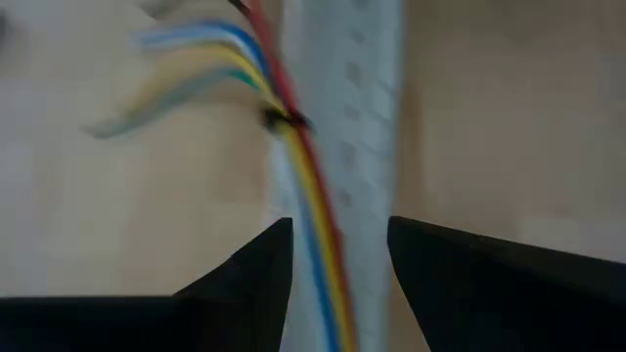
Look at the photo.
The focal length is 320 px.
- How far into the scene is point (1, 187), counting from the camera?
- Estimated at 24.7 cm.
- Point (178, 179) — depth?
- That's 20.3 cm.
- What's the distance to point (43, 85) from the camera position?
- Its depth is about 25.7 cm.
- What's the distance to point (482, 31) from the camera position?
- I'd say 16.8 cm.
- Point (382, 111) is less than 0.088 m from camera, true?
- No.
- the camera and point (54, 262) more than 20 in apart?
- No.
